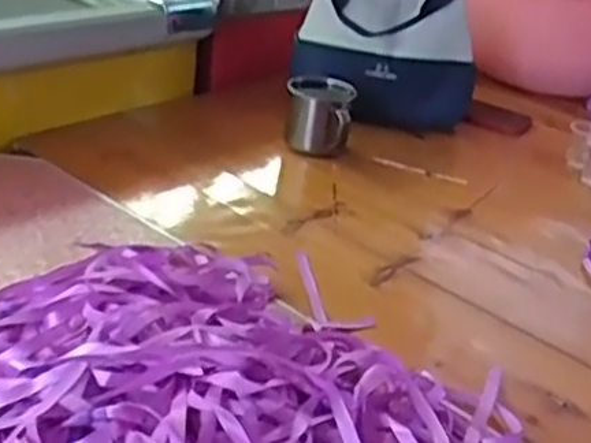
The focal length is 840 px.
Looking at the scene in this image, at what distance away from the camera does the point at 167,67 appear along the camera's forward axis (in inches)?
43.26

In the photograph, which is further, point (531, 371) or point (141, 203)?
point (141, 203)

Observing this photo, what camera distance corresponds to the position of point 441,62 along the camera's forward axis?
3.630ft

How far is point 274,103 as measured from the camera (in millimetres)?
1134

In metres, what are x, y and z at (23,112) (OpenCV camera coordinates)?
(-0.302, -0.121, 0.925)

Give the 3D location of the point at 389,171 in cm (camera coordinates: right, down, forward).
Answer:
(11.5, -6.1, 102.8)

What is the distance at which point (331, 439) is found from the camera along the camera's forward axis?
54.7 centimetres

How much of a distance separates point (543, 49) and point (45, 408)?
43.49 inches

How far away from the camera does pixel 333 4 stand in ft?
3.585

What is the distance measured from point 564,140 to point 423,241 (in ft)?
1.312

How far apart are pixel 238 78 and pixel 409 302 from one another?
0.558m

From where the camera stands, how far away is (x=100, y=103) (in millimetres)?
1008

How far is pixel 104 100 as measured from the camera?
101.3 centimetres

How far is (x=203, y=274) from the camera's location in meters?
0.739

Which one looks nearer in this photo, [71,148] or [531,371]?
[531,371]

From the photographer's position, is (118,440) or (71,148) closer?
(118,440)

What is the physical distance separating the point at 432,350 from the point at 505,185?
391 mm

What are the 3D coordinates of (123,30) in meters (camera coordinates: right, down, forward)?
(-0.211, -0.234, 1.024)

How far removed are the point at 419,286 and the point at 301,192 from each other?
274 mm

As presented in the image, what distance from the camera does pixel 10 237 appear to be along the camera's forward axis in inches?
30.21

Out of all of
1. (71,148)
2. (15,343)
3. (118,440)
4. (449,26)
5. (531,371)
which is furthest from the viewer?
(449,26)

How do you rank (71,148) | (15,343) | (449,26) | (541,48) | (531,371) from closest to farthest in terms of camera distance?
(15,343), (531,371), (71,148), (449,26), (541,48)

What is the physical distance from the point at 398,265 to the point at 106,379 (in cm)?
36.6
